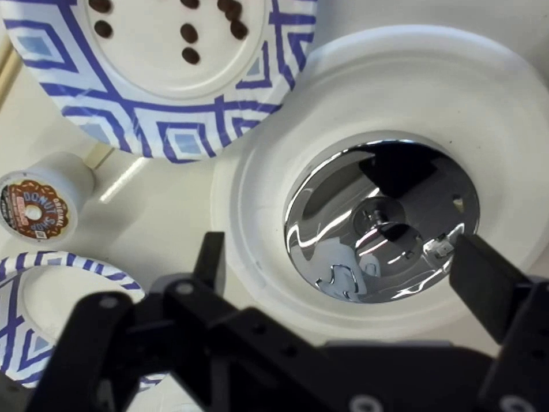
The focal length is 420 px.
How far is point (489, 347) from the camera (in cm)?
34.9
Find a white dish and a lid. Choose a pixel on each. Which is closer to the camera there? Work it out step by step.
White dish: pixel (428, 81), depth ≈ 24.5 cm
Lid: pixel (384, 208), depth ≈ 27.6 cm
Comparison: 24.5 < 27.6
Closer: white dish
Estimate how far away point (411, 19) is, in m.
0.23
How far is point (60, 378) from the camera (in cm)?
8.3
